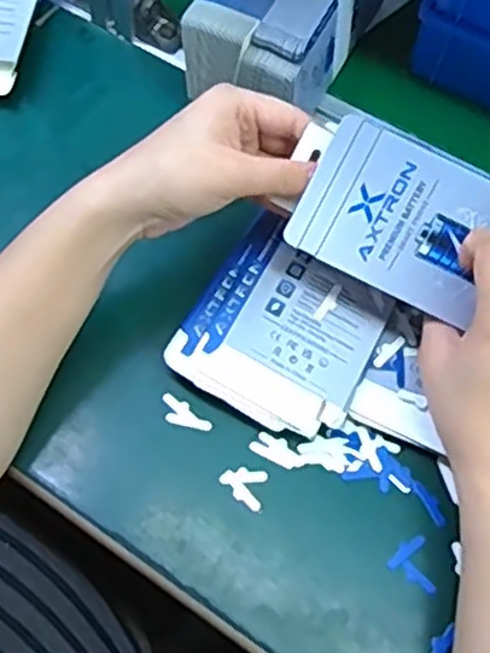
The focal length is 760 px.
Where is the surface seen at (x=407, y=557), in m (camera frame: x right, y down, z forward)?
(0.087, 0.123, 0.429)

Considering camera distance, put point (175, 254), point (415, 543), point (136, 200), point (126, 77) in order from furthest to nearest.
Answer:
point (126, 77)
point (175, 254)
point (415, 543)
point (136, 200)

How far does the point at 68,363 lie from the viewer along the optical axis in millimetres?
473

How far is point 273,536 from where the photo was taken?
431 mm

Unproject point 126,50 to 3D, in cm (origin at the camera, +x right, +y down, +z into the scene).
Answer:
(-9.1, -21.3, 56.2)

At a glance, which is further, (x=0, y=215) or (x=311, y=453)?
(x=0, y=215)

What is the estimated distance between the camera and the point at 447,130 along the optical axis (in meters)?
0.60

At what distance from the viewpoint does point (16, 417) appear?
412 mm

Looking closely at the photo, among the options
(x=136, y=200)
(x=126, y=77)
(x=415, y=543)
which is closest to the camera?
(x=136, y=200)

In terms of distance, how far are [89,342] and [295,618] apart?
198mm

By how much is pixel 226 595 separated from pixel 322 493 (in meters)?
0.08

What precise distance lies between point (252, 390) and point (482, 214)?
157mm

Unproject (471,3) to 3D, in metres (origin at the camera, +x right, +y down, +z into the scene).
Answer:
(0.149, -0.211, 0.484)

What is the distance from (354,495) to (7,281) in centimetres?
22.4

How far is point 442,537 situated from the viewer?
0.43 metres

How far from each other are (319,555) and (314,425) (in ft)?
0.23

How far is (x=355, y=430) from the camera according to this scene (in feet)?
1.48

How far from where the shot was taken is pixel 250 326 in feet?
1.46

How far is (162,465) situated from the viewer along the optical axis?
44.3 centimetres

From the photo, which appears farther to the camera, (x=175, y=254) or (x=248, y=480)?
(x=175, y=254)

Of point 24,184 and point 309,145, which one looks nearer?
point 309,145

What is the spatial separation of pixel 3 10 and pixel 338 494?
40.9 cm

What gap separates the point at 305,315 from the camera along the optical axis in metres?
0.45
